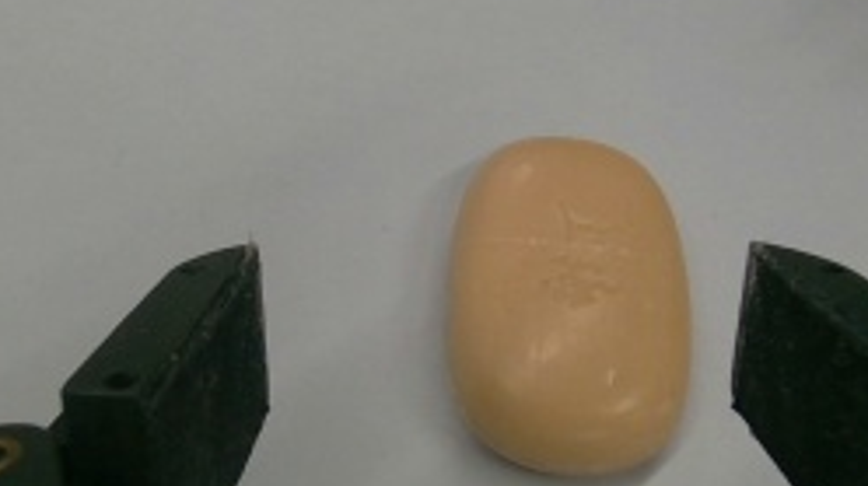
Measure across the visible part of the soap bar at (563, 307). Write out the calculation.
Real span ≈ 5.7 cm
Edges: (449, 307), (691, 307)
Span in pixels = 691 − 449 = 242 px
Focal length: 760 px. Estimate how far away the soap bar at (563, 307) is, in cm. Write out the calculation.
Depth = focal length × real span ÷ span in pixels = 760 × 5.7 ÷ 242 = 17.9 cm
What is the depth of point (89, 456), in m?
0.07
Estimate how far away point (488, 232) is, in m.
0.18
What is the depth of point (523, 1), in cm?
27.1
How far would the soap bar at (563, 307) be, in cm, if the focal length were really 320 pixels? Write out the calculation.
Depth = focal length × real span ÷ span in pixels = 320 × 5.7 ÷ 242 = 7.5 cm
